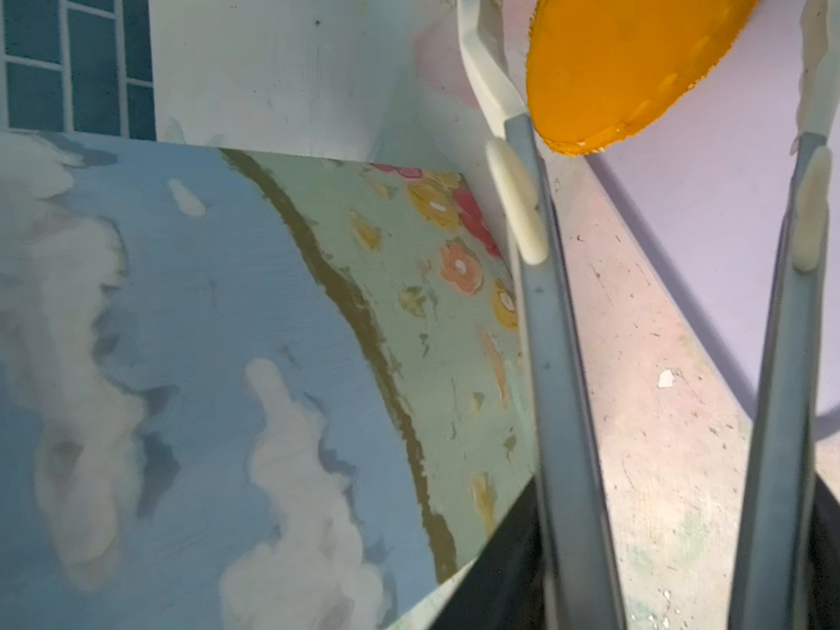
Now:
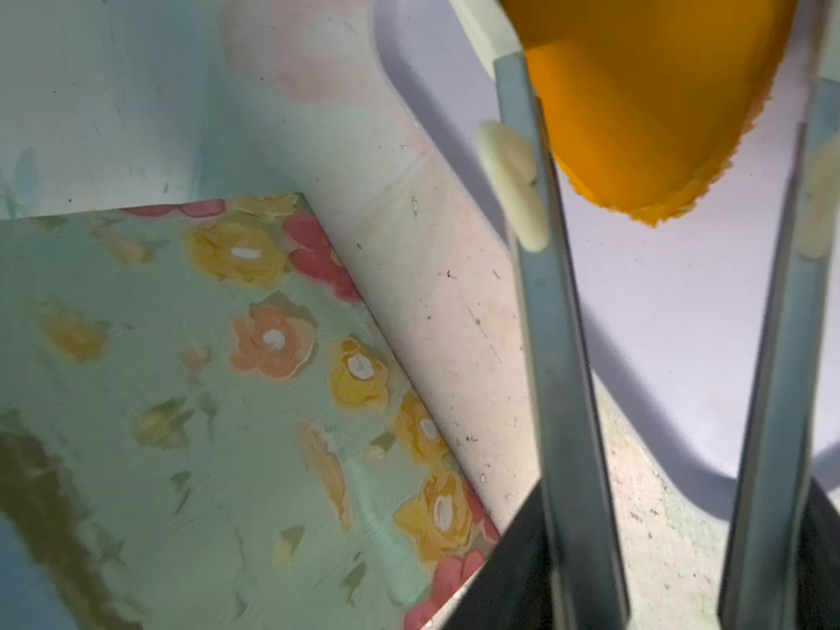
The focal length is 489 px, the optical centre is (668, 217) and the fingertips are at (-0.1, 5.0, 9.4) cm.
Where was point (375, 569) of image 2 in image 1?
[521, 442]
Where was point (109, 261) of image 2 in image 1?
[373, 192]
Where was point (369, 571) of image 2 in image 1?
[518, 442]
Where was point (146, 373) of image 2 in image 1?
[401, 266]
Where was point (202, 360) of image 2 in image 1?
[427, 267]
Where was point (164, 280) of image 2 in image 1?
[401, 211]
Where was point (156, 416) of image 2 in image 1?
[408, 294]
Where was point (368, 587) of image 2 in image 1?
[517, 452]
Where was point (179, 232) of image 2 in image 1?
[402, 184]
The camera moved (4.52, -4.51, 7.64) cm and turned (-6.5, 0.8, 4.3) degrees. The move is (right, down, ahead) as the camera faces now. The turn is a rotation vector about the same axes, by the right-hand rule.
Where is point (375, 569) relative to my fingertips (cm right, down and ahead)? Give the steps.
In image 1: (521, 442)
Lens distortion: small
Corrected for the turn = (521, 442) rotated by (6.5, -0.8, -4.3) degrees = (535, 389)
Disparity in y = 389 − 569 = -180 px
Pixels from centre = 389 − 217 = 172 px
Depth = (focal length × move down − pixels from centre × move ahead) ÷ disparity = (489 × (-4.51) − 172 × 7.64) ÷ (-180) = (-2205.39 − 1314.08) ÷ (-180) = -3519.47 ÷ (-180) = 19.6 cm
Right of the camera ≈ -11.8 cm
Down from the camera ≈ 13.2 cm
Offset = (right, down, depth) − fingertips = (-11.8, 13.2, 19.6) − (-0.1, 5.0, 9.4) = (-11.7, 8.2, 10.2) cm
Is that point where the fingertips would close? no
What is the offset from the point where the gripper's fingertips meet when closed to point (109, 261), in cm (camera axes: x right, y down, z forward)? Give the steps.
In image 1: (373, 192)
Lens distortion: small
Corrected for the turn = (373, 192) rotated by (6.5, -0.8, -4.3) degrees = (357, 158)
Disparity in x = 357 − 109 = 248 px
Pixels from centre = 357 − 668 = -311 px
Depth = (focal length × move right − pixels from centre × move ahead) ÷ disparity = (489 × 4.52 − (-311) × 7.64) ÷ 248 = (2210.28 − (-2376.04)) ÷ 248 = 4586.32 ÷ 248 = 18.5 cm
Right of the camera ≈ -21.3 cm
Down from the camera ≈ 1.5 cm
Offset = (right, down, depth) − fingertips = (-21.3, 1.5, 18.5) − (-0.1, 5.0, 9.4) = (-21.2, -3.5, 9.1) cm
Is that point where the fingertips would close? no
